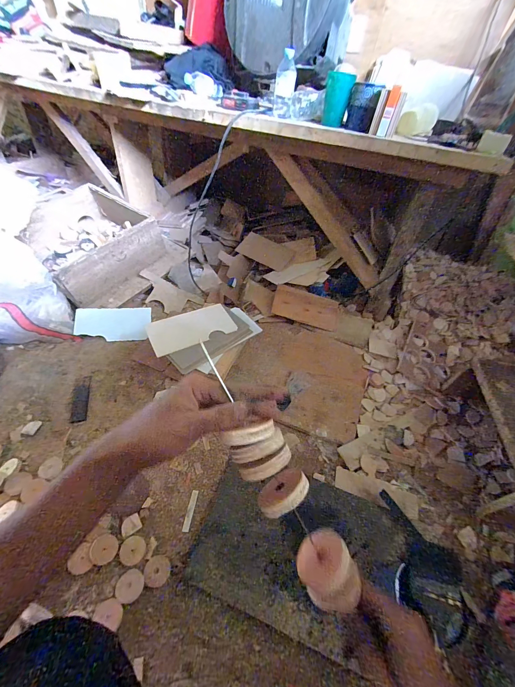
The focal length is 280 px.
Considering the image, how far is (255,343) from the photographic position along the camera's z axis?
1003 millimetres

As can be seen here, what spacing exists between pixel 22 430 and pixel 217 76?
4.217 ft

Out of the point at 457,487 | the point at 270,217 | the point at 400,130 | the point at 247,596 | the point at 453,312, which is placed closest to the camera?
the point at 247,596

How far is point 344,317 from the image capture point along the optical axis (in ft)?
3.500

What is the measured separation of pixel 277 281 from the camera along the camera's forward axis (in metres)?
1.164

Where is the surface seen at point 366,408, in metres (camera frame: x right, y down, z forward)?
(0.339, 0.202, 0.864)

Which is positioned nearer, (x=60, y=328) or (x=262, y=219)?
(x=60, y=328)

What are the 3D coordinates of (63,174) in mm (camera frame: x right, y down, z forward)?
(-1363, -1185, 1958)

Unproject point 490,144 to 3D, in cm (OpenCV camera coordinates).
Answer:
(52.0, -44.3, 62.0)

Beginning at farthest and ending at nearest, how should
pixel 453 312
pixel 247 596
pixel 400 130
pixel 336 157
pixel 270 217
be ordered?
pixel 270 217, pixel 453 312, pixel 336 157, pixel 400 130, pixel 247 596

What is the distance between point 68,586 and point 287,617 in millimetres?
438

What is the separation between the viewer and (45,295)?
0.929 metres

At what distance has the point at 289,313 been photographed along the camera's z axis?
3.614ft

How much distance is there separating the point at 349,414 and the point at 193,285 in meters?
0.756

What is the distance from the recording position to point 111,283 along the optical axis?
108.8 cm

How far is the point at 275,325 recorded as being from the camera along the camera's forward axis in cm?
107.6

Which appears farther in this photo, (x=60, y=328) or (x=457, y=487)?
(x=60, y=328)

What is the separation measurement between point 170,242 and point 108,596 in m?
1.170

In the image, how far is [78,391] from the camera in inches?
33.58

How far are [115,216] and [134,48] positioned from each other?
0.616 metres

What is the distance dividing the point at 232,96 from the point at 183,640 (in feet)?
4.454

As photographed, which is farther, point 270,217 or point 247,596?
point 270,217

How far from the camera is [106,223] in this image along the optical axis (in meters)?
1.282
